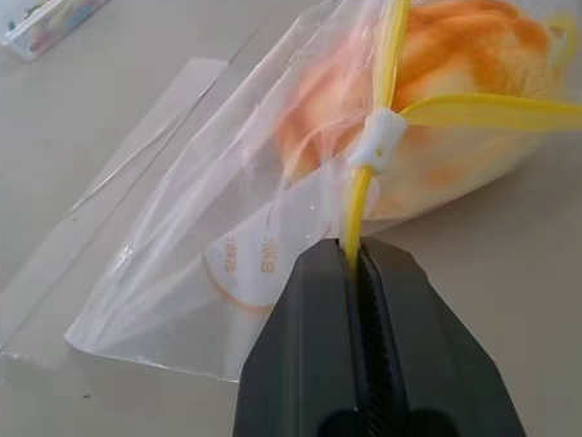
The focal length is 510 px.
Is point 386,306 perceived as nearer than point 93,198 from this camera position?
Yes

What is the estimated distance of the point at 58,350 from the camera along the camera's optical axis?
0.198 metres

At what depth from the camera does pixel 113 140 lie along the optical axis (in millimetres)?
276

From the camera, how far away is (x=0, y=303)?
22.9cm

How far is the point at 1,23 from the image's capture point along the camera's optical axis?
0.417 metres

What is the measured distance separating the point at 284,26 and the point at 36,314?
0.189 m

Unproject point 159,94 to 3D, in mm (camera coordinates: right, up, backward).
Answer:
(-73, 69, -286)

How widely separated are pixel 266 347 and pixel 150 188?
0.595ft

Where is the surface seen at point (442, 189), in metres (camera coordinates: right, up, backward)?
(0.045, 0.008, -0.149)

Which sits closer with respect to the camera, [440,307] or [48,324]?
[440,307]

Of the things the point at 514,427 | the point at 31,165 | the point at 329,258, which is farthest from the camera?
the point at 31,165

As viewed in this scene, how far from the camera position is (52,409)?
181 millimetres

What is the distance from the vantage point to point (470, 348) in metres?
0.067

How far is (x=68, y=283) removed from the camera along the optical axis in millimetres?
219

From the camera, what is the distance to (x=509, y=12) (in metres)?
0.160

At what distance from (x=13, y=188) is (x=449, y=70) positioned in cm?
24.8

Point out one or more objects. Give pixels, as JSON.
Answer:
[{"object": "clear plastic bag", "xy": [273, 198]}]
